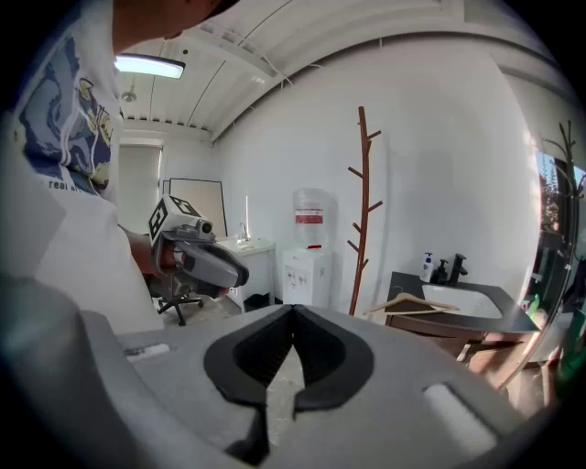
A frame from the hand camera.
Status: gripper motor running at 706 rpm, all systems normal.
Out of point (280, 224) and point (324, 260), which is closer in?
Point (324, 260).
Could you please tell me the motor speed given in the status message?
The gripper motor is running at 706 rpm.
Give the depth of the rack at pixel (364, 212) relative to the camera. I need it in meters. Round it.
0.64 m.
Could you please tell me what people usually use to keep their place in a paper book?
A bookmark
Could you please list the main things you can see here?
I can see a person holding a gripper device, a water dispenser, a wooden branch-like stand, a hanger, a sink with a black tap, a pump bottle and a ceiling light.
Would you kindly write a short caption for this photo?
A person holds a gripper device in a white room, seen from another gripper's camera.
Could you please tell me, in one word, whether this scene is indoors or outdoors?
Indoors
